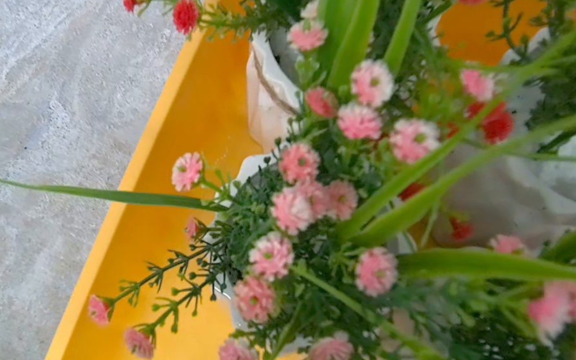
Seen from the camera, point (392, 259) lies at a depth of 11.6 centimeters.
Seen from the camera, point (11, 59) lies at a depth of 29.1 centimeters.
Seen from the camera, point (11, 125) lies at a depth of 27.6 centimeters.
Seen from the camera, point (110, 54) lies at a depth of 30.0 centimeters.
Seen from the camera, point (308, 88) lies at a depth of 13.8 centimeters.
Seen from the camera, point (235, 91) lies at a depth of 27.1 centimeters.
